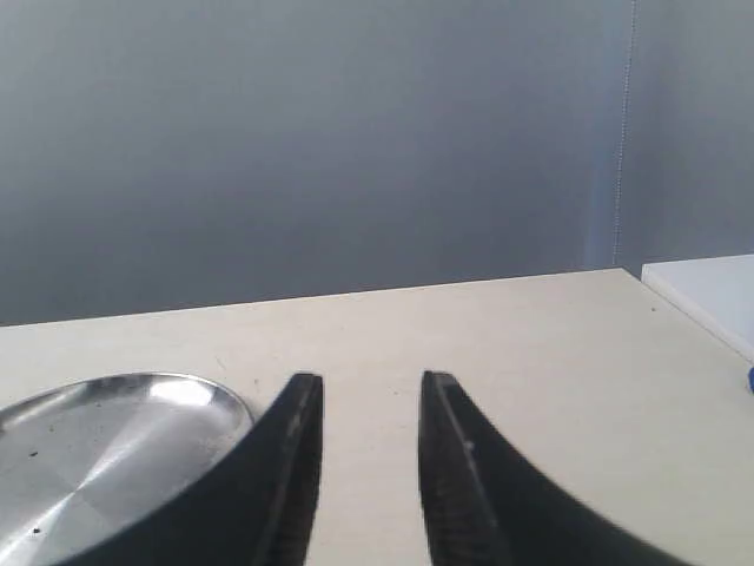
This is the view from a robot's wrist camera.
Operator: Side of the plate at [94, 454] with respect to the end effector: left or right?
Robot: I'm going with left.
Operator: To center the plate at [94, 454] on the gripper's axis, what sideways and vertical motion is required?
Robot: Go 214 millimetres to the left and 229 millimetres down.
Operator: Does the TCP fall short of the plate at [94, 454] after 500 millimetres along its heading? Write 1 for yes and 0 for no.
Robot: 0
